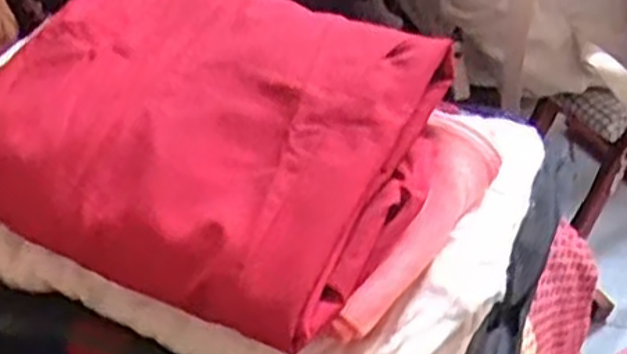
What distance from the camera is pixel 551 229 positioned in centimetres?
65.9

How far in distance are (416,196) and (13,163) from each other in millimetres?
261

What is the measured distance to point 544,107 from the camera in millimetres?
1047

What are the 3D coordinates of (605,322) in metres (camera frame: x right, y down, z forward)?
(0.383, 0.192, 1.169)

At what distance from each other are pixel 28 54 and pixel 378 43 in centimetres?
25.1

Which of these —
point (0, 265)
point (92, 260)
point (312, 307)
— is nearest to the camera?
point (312, 307)

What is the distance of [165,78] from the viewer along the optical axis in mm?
617

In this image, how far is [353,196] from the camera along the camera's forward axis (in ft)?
1.742

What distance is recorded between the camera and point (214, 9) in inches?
25.86

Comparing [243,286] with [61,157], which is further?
[61,157]

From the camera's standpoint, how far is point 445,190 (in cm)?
56.7

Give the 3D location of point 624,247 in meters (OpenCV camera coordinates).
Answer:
(0.452, 0.103, 1.287)

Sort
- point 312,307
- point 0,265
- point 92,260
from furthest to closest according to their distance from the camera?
point 0,265
point 92,260
point 312,307

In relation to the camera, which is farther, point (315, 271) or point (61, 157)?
point (61, 157)

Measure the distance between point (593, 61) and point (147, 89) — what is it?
500 millimetres

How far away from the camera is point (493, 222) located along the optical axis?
58.4cm

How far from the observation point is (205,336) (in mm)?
581

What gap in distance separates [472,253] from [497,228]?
0.121 feet

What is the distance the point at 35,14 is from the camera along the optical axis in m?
1.006

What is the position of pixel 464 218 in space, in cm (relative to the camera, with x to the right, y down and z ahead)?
(9.4, 2.6, 56.3)

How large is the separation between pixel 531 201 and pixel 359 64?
0.539 ft

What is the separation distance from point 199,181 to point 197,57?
10.7 cm
